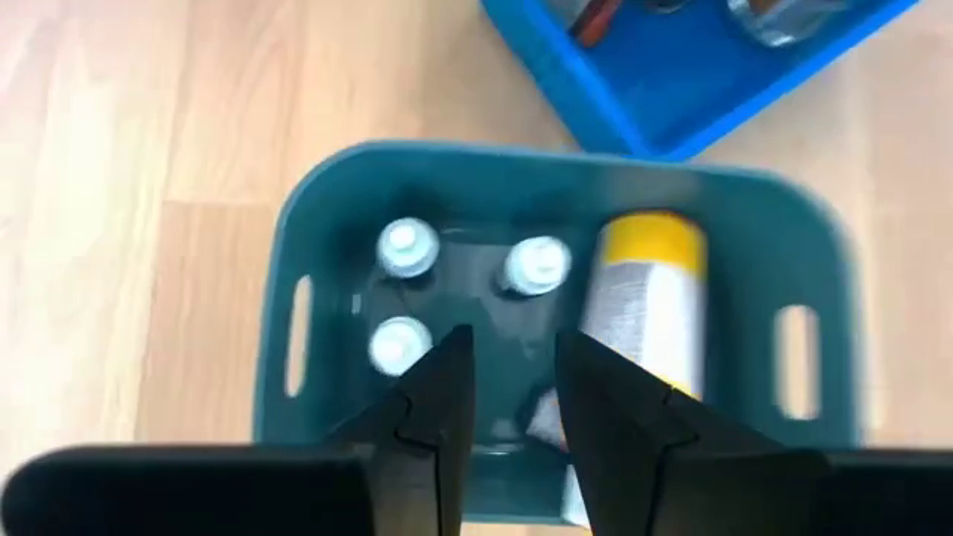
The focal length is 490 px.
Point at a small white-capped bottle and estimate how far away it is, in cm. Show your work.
Pixel: (408, 243)
Edge pixels: (377, 247), (438, 247)
Apparent span = 438 − 377 = 61 px
Physical span ≈ 1.8 cm
Distance = focal length × physical span ÷ apparent span = 490 × 1.8 ÷ 61 = 14.5 cm
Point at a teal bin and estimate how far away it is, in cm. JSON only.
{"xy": [498, 195], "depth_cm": 15.3}
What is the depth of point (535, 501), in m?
0.15
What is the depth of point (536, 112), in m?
0.19
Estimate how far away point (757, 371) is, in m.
0.16
